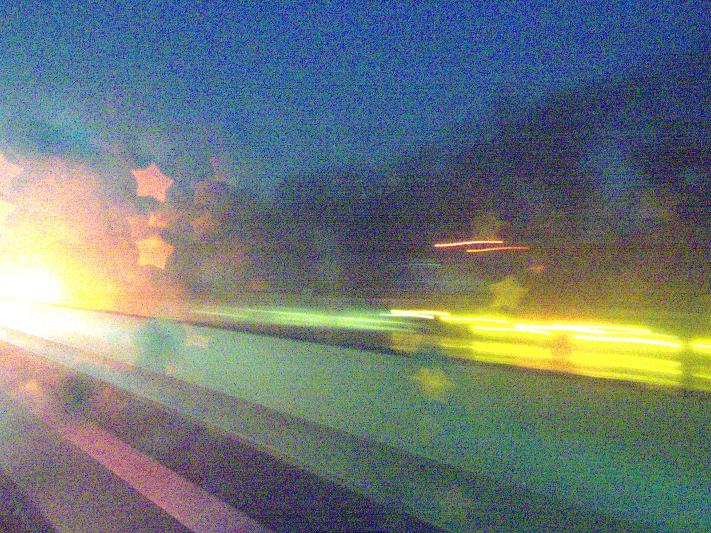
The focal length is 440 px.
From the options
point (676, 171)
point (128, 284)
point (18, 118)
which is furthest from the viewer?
point (128, 284)

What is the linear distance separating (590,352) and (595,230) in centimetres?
354

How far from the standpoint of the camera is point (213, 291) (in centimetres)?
5917

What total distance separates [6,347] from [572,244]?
14864 mm

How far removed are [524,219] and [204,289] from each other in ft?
178

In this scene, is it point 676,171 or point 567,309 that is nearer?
point 567,309

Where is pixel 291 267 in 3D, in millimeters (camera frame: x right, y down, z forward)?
(-8155, 121, 56214)

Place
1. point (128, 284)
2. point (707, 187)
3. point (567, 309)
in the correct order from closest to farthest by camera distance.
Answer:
point (567, 309) → point (707, 187) → point (128, 284)

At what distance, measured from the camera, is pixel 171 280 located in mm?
72979

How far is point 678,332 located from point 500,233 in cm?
577

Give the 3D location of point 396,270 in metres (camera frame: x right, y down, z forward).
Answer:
(4.14, 0.40, 44.95)

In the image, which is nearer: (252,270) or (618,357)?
(618,357)

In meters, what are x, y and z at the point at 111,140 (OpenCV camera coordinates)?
(-0.83, -0.42, 1.51)

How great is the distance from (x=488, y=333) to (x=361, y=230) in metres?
39.4

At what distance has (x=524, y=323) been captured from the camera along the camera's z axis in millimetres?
14515

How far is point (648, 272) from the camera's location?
40.9 feet

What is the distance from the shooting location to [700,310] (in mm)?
11656

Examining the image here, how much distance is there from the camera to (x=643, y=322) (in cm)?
1235

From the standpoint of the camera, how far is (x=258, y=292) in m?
53.6

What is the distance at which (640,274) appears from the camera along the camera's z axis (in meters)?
12.6

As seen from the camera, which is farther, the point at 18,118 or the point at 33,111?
the point at 18,118

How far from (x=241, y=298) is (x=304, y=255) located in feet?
30.8

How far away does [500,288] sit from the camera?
15294mm
